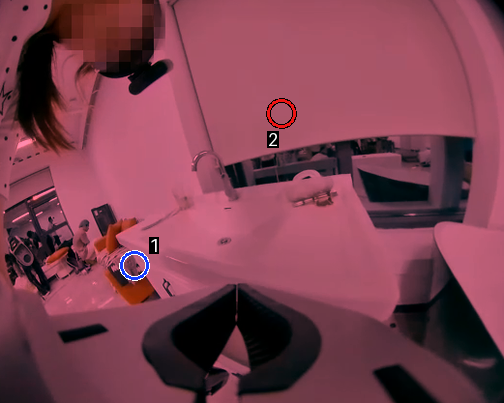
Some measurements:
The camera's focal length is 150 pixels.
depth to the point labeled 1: 32.6 in
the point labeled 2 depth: 26.3 in
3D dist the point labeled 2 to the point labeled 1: 54.3 in
